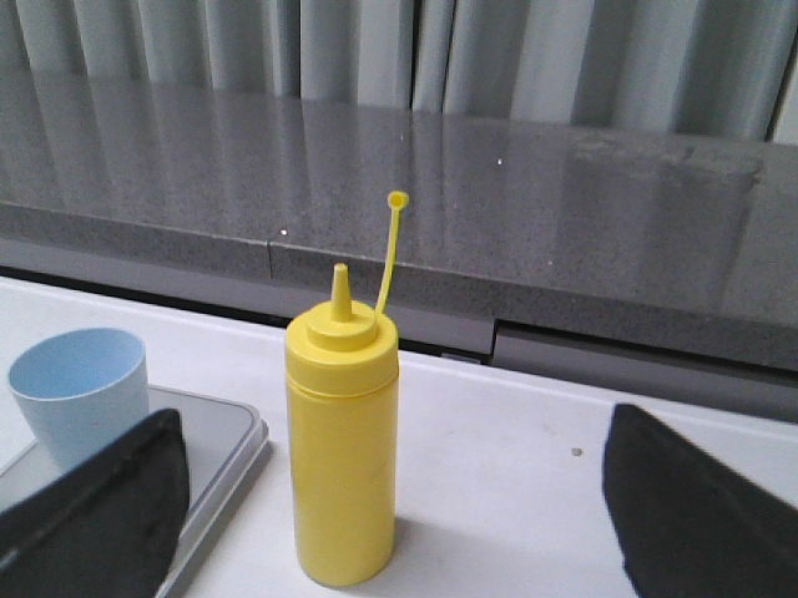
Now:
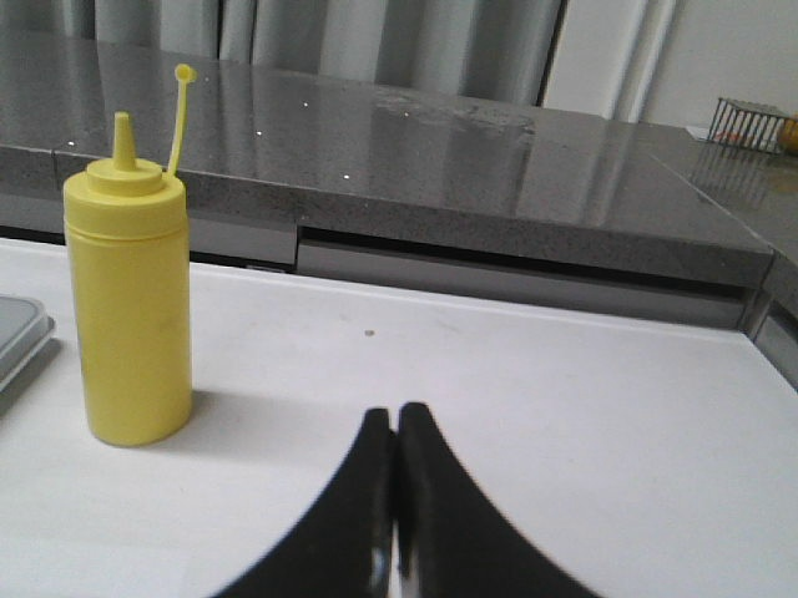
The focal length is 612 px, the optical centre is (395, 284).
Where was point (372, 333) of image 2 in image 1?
[580, 452]
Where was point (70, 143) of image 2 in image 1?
[283, 232]
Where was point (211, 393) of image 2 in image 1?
[411, 522]
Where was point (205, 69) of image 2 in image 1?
[399, 126]
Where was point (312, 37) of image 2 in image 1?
[505, 80]
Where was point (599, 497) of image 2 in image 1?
out of view
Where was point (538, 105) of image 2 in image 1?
[768, 137]
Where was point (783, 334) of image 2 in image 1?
out of view
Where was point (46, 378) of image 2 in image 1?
[259, 490]
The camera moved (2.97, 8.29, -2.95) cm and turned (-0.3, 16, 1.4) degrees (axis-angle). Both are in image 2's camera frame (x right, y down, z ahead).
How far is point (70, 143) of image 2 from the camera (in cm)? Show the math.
Match in image 1: (283, 232)
Lens distortion: small
Corrected for the turn = (283, 232) rotated by (0.3, -16, -1.4) degrees = (90, 229)
Parallax in y = 229 - 143 = 86 px
Pixels from centre = 229 - 284 = -55 px
Depth = (focal length * move down - pixels from centre * move ahead) / parallax = (612 * 8.29 - (-55) * (-2.95)) / 86 = (5073.48 - 162.25) / 86 = 4911.23 / 86 = 57.1 cm
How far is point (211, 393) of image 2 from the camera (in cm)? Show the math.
Match in image 1: (411, 522)
Lens distortion: small
Corrected for the turn = (411, 522) rotated by (0.3, -16, -1.4) degrees = (243, 527)
Parallax in y = 527 - 393 = 134 px
Pixels from centre = 527 - 284 = 243 px
Depth = (focal length * move down - pixels from centre * move ahead) / parallax = (612 * 8.29 - 243 * (-2.95)) / 134 = (5073.48 - (-716.85)) / 134 = 5790.33 / 134 = 43.2 cm
